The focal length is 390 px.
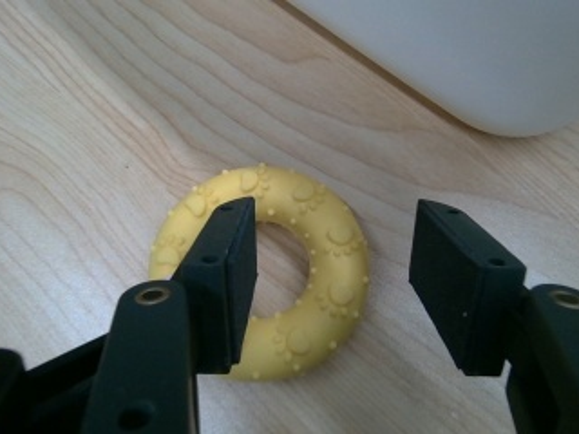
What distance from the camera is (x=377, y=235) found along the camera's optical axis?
0.141 metres

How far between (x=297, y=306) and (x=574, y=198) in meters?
0.112

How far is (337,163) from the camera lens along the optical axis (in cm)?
15.1

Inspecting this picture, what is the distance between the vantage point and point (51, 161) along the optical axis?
6.18 inches

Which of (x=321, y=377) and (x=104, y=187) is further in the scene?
(x=104, y=187)

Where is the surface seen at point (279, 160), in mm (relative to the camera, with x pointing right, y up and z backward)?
(-4, 22, -153)

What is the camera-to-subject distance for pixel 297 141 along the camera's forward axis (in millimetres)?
155

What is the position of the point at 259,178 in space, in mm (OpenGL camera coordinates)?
(-10, 13, -128)

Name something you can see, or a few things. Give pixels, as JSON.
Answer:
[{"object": "yellow ring", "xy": [319, 272]}]

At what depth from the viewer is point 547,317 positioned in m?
0.063

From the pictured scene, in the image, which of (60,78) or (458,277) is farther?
(60,78)

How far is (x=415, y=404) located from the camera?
0.124 metres

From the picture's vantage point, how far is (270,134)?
15.6 centimetres

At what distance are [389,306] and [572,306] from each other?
0.071 metres

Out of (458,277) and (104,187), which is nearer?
(458,277)

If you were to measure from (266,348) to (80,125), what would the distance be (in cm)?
11.8

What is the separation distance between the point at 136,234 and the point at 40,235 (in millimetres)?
36

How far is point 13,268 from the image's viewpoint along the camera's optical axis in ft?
0.472
